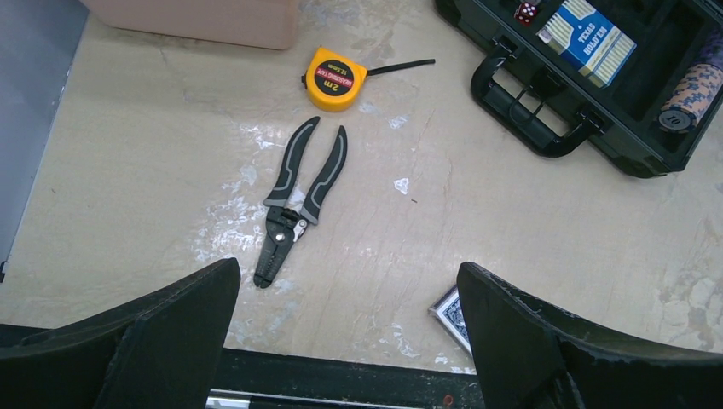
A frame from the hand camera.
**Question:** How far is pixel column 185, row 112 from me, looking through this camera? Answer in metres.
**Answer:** 0.365m.

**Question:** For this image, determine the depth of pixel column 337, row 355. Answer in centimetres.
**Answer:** 34.9cm.

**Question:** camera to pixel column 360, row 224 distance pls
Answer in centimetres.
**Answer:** 37.4cm.

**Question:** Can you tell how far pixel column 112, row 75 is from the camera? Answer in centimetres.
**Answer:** 35.9cm.

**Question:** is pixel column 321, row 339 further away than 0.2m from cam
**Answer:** Yes.

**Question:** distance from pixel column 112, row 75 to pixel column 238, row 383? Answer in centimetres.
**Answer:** 32.2cm.

